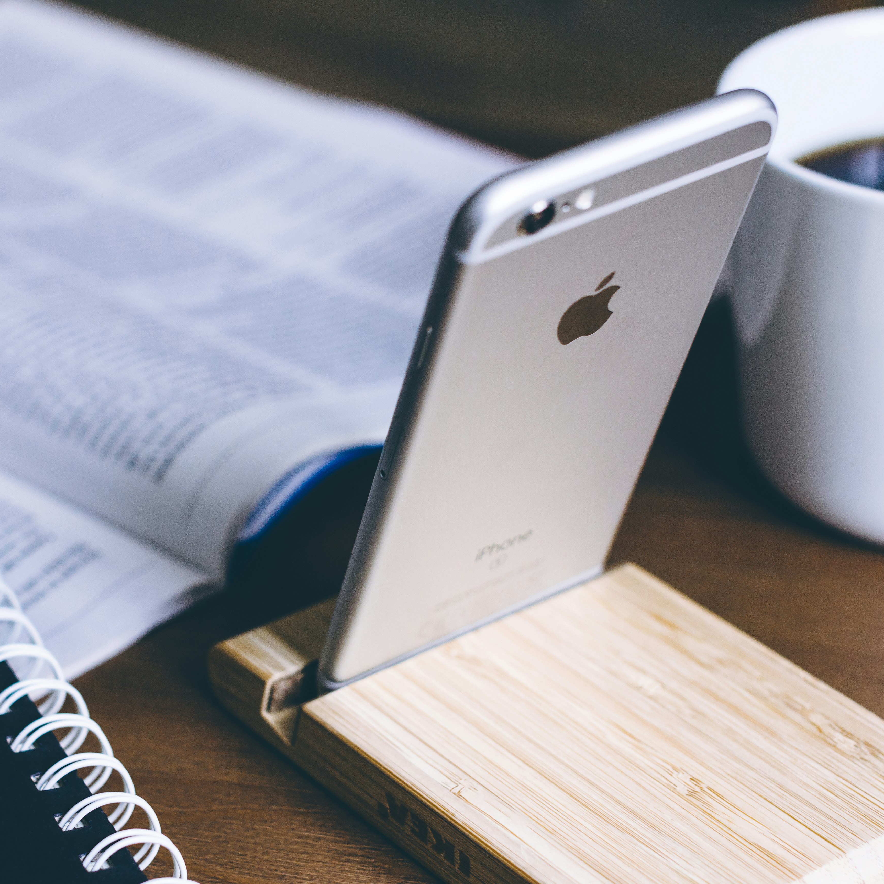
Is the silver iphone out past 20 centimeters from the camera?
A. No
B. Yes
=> B
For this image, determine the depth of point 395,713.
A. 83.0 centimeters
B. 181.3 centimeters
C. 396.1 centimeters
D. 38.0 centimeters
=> D
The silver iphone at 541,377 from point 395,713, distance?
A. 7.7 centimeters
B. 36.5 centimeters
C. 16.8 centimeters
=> A
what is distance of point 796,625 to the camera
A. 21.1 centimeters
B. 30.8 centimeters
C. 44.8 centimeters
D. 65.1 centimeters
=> C
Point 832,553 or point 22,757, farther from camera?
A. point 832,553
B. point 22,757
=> A
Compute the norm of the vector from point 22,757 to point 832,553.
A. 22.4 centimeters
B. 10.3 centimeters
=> A
